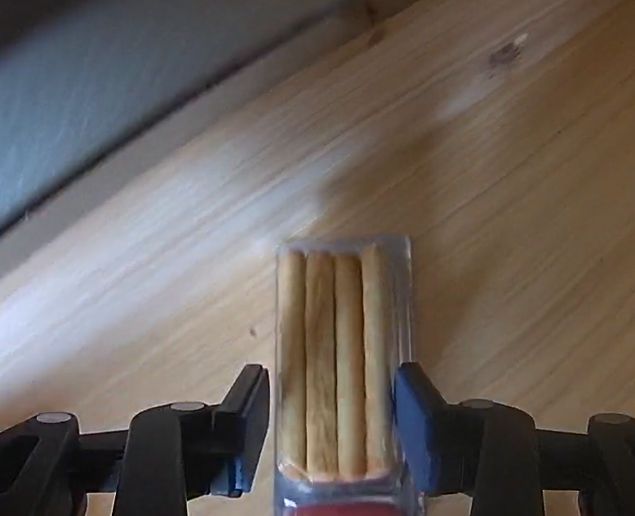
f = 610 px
Input: I'd like the distance from the camera to pixel (73,287). (Unit: cm)
Output: 17.2cm.
Input: Give the depth of pixel (87,237) relative to the camera. (Unit: cm)
Output: 16.2cm.
Input: Give the depth of pixel (219,428) relative to the camera. (Unit: cm)
Output: 10.6cm.
Input: For this image, determine the depth of pixel (486,448). (Unit: cm)
Output: 9.1cm.
Input: how far away is pixel (585,90) from pixel (73,287)
(Unit: cm)
Output: 21.0cm.
Input: Estimate the real-world distance between pixel (486,448) and pixel (87,237). (Unit: cm)
Output: 12.1cm.
Input: Where along the depth axis is pixel (585,90), counting from the camera? (Unit: cm)
Output: 23.2cm.
Input: Find the distance between pixel (130,497) and the camera. (Unit: cm)
Output: 7.5cm.
